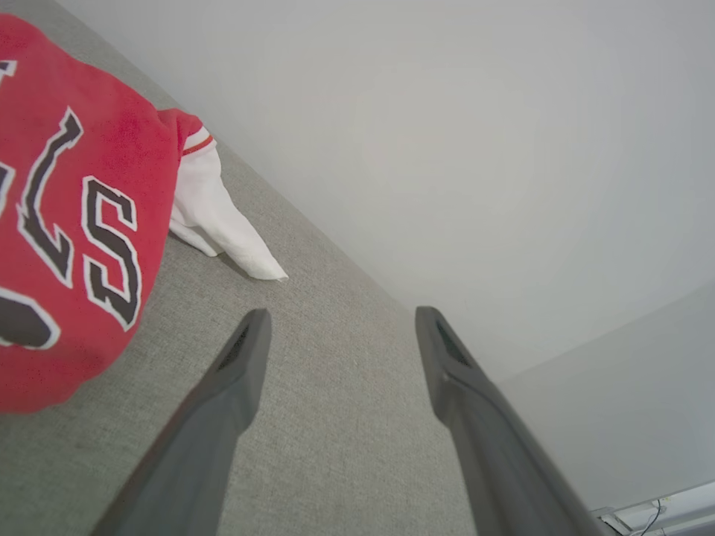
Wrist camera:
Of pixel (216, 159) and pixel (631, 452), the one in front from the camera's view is pixel (216, 159).
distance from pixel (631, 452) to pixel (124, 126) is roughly 141 cm
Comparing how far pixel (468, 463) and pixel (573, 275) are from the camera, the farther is pixel (573, 275).
